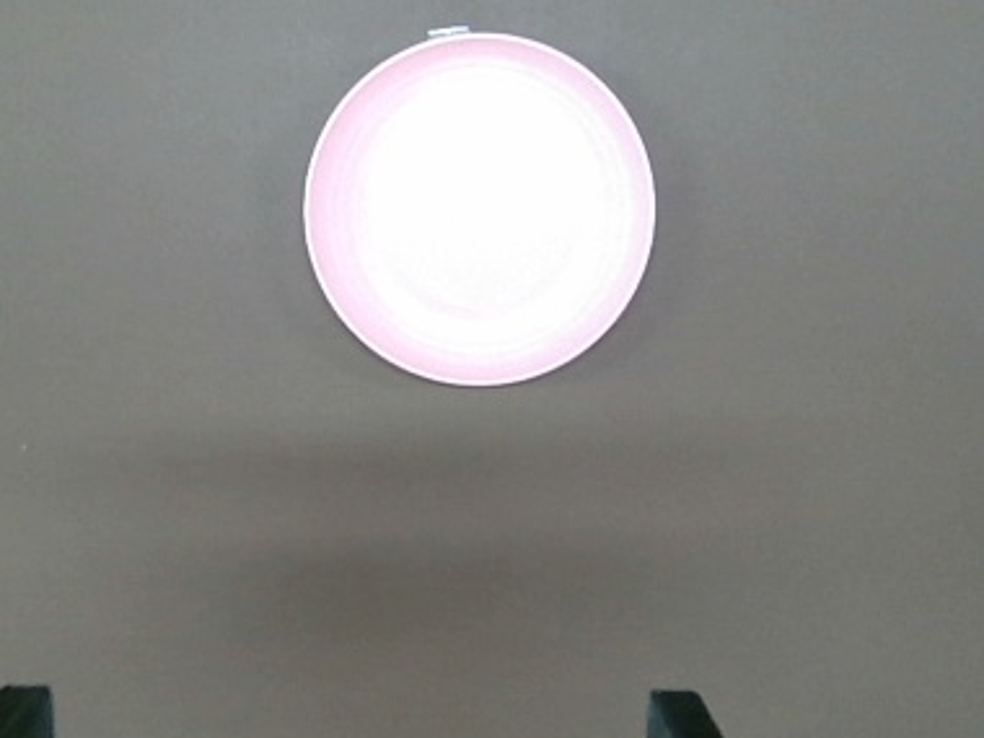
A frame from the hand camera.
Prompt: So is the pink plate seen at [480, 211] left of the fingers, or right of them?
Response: That's right.

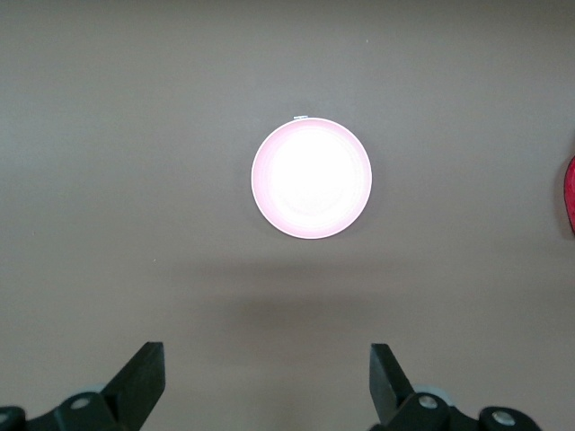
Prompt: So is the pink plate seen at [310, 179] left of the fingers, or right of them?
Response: That's right.

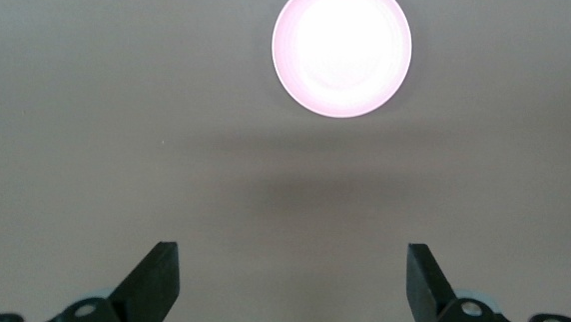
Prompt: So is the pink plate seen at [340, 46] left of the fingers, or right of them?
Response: That's right.

